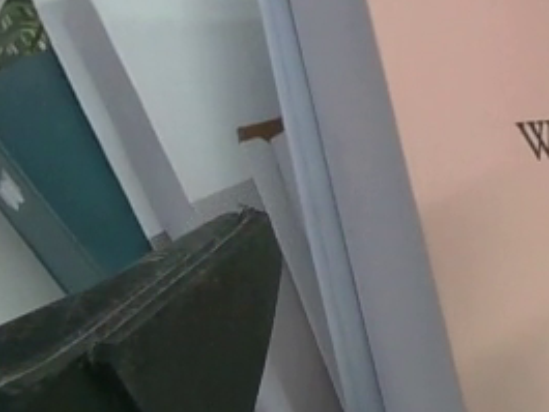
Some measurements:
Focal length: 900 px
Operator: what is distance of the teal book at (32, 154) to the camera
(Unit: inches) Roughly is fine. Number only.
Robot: 12
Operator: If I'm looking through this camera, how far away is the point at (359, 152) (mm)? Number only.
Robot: 211
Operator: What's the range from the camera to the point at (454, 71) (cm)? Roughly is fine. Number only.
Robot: 20
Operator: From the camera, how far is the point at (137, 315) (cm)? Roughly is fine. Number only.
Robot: 10
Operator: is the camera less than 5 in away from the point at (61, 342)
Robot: Yes.
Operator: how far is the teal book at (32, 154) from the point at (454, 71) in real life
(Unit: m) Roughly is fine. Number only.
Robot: 0.14
